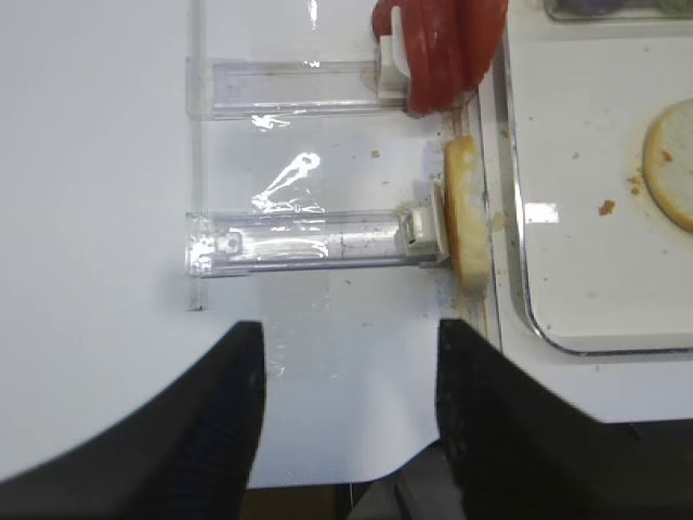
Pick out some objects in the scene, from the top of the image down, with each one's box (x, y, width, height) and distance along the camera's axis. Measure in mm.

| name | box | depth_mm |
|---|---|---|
| red tomato slice | [458, 0, 51, 91] | 277 |
| red tomato slice | [402, 0, 30, 116] | 291 |
| white tray | [507, 1, 186, 352] | 329 |
| bread slice | [644, 100, 49, 132] | 334 |
| bread slice | [445, 136, 47, 160] | 249 |
| clear plastic container | [186, 210, 254, 68] | 329 |

